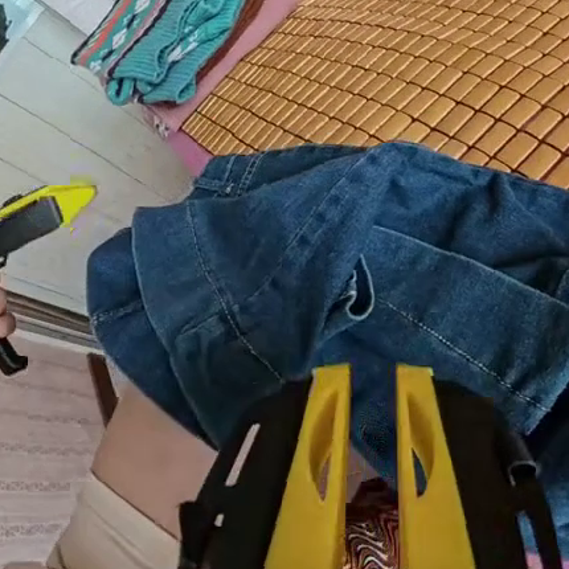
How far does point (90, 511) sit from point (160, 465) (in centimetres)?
7.9

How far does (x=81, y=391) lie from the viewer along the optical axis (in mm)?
1340

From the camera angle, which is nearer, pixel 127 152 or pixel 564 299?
pixel 564 299

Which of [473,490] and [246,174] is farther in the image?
[246,174]

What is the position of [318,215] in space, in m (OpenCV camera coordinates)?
(0.022, -0.047, 0.253)

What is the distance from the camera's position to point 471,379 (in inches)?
7.22

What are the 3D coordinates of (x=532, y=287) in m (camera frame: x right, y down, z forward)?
(0.143, -0.004, 0.185)

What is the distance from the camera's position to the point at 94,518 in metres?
0.248

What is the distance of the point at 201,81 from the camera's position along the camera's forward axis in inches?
22.78

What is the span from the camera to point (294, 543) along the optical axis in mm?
59

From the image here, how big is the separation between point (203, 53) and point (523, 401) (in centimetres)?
58.5

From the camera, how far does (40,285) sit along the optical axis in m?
1.273

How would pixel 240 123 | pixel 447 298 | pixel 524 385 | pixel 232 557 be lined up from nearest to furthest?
pixel 232 557 < pixel 524 385 < pixel 447 298 < pixel 240 123

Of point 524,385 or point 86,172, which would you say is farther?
point 86,172

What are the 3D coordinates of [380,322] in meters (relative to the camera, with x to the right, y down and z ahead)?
(0.061, 0.023, 0.230)

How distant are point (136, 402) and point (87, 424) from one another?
1192 mm

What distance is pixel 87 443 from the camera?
1174 millimetres

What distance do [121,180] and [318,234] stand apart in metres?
1.161

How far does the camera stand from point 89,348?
1516 millimetres

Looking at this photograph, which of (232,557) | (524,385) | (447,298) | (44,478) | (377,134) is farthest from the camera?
(44,478)

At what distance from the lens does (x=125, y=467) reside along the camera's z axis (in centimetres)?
26.8

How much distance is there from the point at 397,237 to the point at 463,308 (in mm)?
69

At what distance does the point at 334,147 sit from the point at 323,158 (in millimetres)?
14
